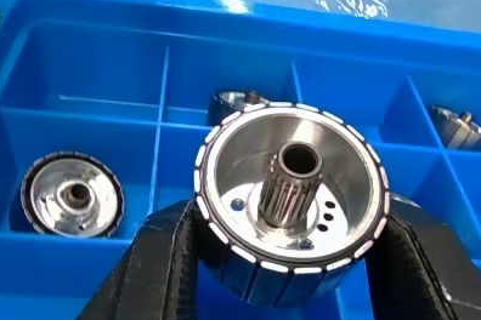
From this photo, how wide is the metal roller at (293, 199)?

3.4 centimetres

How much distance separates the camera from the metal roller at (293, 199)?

8.3 centimetres

